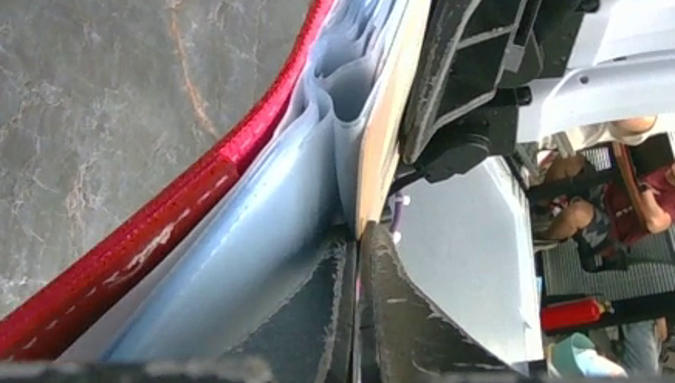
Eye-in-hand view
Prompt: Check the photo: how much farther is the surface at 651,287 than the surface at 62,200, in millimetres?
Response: Around 3761 mm.

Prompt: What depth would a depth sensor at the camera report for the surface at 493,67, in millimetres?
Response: Around 228 mm.

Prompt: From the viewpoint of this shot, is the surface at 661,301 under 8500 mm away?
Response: Yep.

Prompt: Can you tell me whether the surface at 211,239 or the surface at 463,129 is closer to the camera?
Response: The surface at 211,239.

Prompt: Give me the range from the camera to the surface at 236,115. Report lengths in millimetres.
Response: Around 416 mm.

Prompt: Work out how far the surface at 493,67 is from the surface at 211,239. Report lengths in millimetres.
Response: Around 156 mm.

